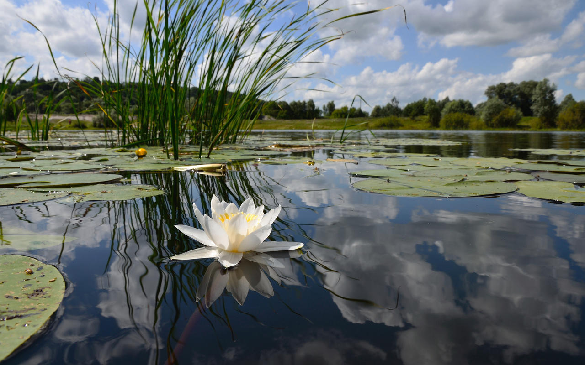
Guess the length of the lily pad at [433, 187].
Probably 0.214 m.
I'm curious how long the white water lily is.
My estimate is 0.135 m.
